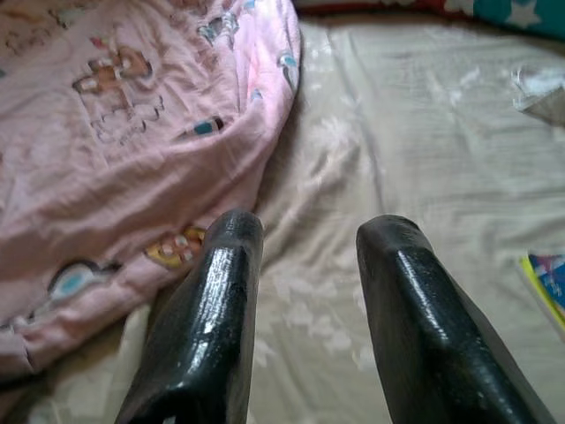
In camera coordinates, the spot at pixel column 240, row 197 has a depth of 47 centimetres.
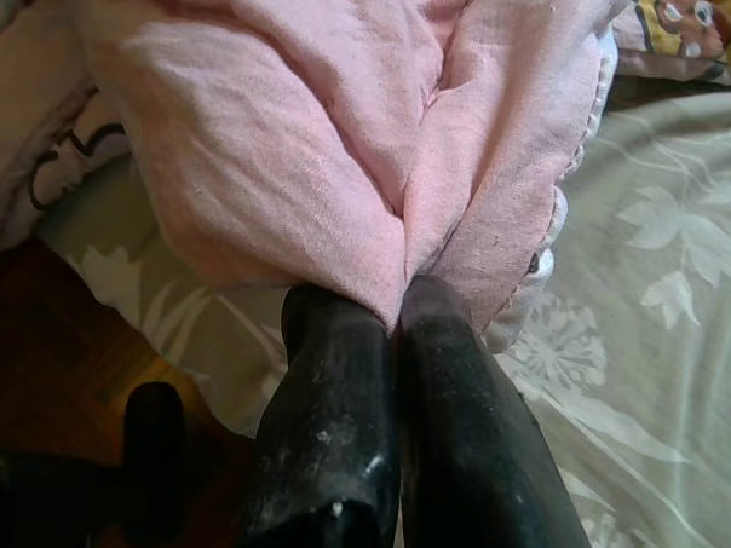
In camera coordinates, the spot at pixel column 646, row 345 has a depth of 26 centimetres.
